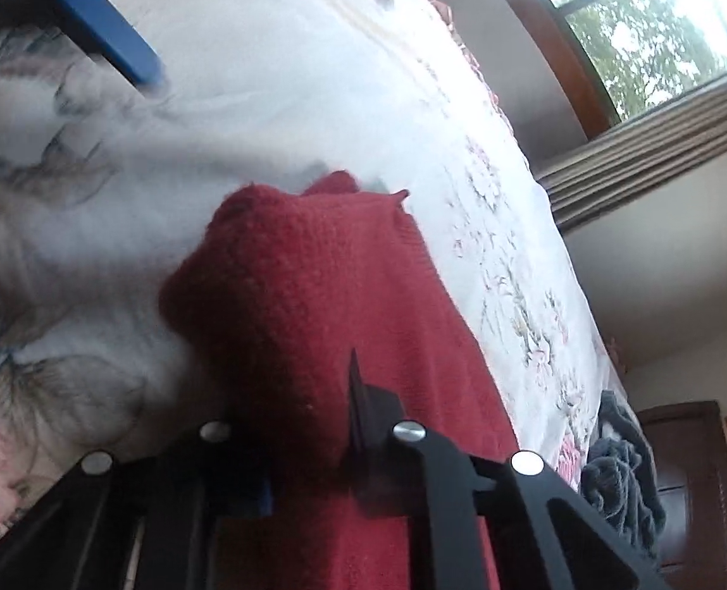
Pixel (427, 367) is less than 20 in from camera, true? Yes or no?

Yes.

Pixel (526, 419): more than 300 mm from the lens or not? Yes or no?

Yes.

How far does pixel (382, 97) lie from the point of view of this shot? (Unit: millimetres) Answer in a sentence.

Pixel (382, 97) has a depth from the camera of 399 mm.

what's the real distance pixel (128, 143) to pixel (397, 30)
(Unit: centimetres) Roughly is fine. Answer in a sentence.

The actual distance between pixel (128, 143) and pixel (397, 30) is close to 63 cm.

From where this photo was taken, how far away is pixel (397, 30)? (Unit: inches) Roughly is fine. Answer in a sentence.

The camera is separated from pixel (397, 30) by 23 in.

